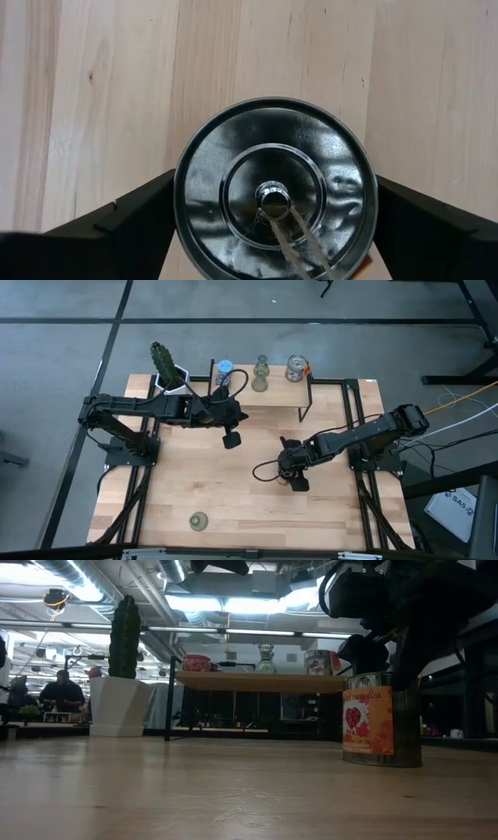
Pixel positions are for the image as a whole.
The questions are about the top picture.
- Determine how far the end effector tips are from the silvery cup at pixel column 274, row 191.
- Approx. 0.9 inches.
